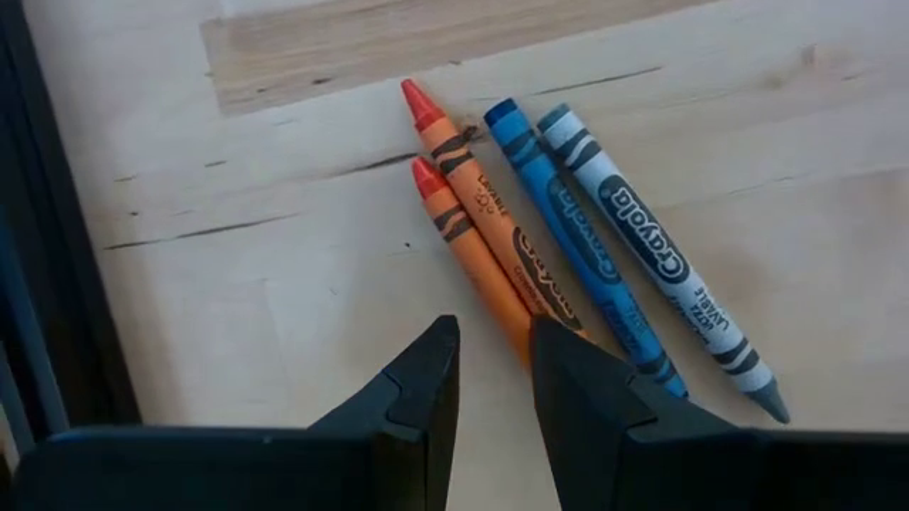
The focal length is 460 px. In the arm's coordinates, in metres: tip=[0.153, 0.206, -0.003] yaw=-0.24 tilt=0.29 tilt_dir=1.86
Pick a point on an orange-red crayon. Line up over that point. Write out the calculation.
Orange-red crayon: at (443, 141)
Spot straight below the gripper: (502, 331)
Error right in the image ≈ -0.013 m
Error up in the image ≈ 0.046 m
Image right, in the arm's axes = (cos(yaw), sin(yaw)) = (cos(-0.24), sin(-0.24)) = (0.971, -0.238)
Image up, in the arm's axes = (-sin(yaw), cos(yaw)) = (0.238, 0.971)
Move = error right * image right + error up * image up = -0.013 * (0.971, -0.238) + 0.046 * (0.238, 0.971) = (-0.002, 0.048) m
Goal = tip + move = (0.153, 0.206) + (-0.002, 0.048) = (0.151, 0.254) m
Length of the move = sqrt((-0.002)^2 + 0.048^2) = 0.048 m
Lined up already (within 0.02 m)? 0.048 >= 0.02, so no
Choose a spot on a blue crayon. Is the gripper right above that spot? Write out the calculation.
Blue crayon: at (509, 127)
Spot straight below the gripper: (502, 331)
Error right in the image ≈ 0.002 m
Error up in the image ≈ 0.049 m
Image right, in the arm's axes = (cos(yaw), sin(yaw)) = (cos(-0.24), sin(-0.24)) = (0.971, -0.238)
Image up, in the arm's axes = (-sin(yaw), cos(yaw)) = (0.238, 0.971)
Move = error right * image right + error up * image up = 0.002 * (0.971, -0.238) + 0.049 * (0.238, 0.971) = (0.014, 0.047) m
Goal = tip + move = (0.153, 0.206) + (0.014, 0.047) = (0.167, 0.253) m
Length of the move = sqrt(0.014^2 + 0.047^2) = 0.049 m
Lined up (within 0.02 m)? 0.049 >= 0.02, so no
